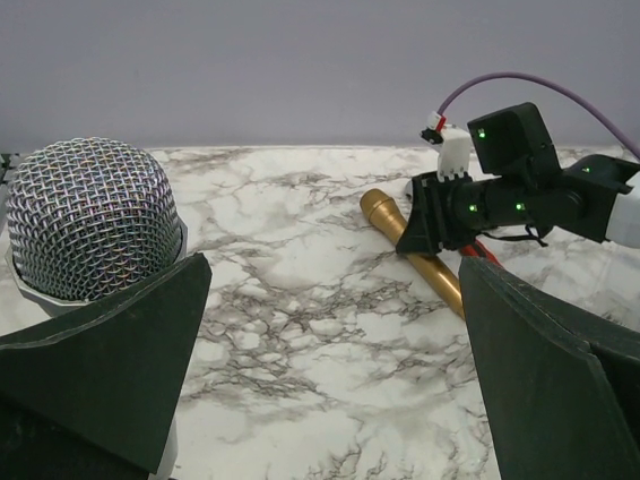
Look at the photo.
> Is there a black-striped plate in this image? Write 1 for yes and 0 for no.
0
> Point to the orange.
I can't answer that: there isn't an orange in the photo.
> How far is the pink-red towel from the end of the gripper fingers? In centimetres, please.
No pink-red towel in view, so I can't say.
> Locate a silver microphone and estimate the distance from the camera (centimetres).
(94, 221), 11 cm
